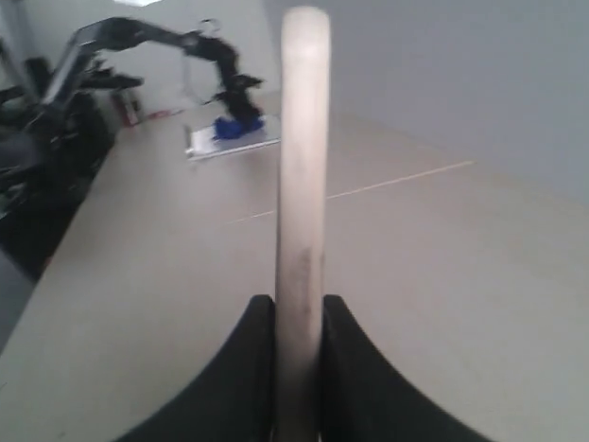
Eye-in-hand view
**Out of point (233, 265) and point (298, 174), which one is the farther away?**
point (233, 265)

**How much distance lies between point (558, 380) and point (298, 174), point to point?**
35.1 centimetres

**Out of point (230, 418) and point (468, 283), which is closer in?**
point (230, 418)

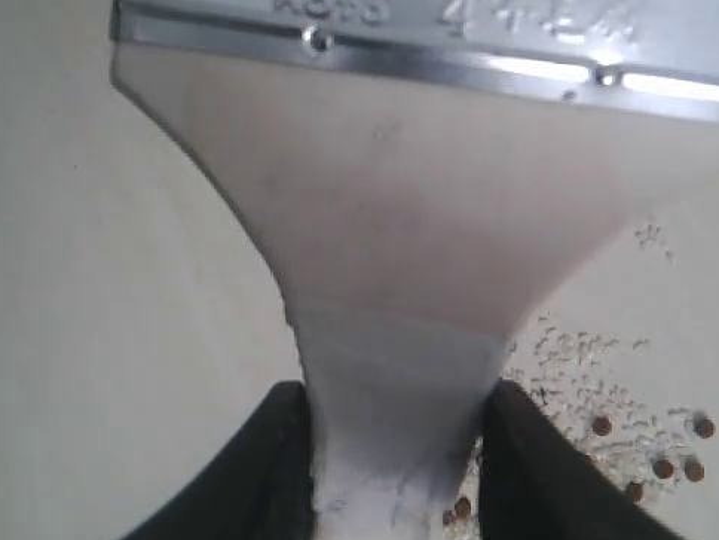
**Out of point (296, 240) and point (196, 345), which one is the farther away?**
point (196, 345)

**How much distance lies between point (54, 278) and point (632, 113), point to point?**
39.1 centimetres

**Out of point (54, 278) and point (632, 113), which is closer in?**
point (632, 113)

